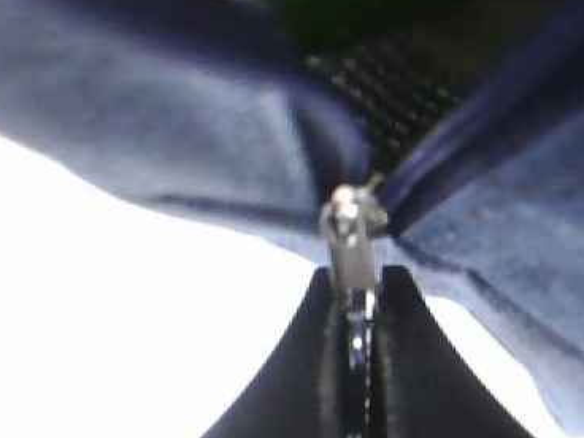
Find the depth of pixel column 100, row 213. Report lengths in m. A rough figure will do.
roughly 0.24 m

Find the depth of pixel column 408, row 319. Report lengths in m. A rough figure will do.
roughly 0.10 m

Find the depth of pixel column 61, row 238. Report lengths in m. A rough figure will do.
roughly 0.24 m

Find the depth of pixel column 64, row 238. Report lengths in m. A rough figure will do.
roughly 0.24 m

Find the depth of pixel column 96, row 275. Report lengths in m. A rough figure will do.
roughly 0.24 m

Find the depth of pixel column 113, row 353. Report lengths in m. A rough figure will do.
roughly 0.23 m

